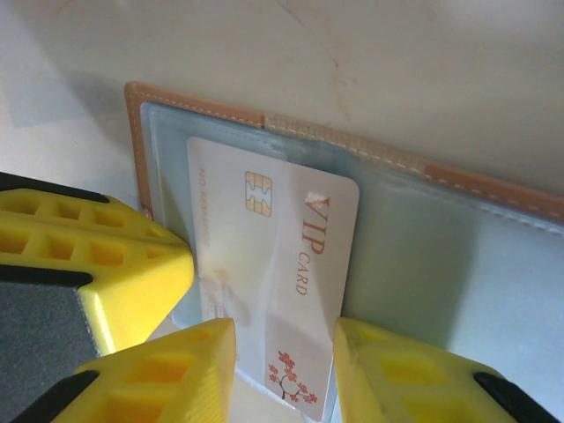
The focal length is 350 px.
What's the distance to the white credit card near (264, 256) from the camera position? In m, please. 0.101 meters.
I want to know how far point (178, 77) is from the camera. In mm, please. 111 millimeters.
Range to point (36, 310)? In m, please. 0.084 meters.
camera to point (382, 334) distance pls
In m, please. 0.079 meters.
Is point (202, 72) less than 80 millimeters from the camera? No.
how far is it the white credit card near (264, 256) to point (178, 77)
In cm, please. 6.3 centimeters.
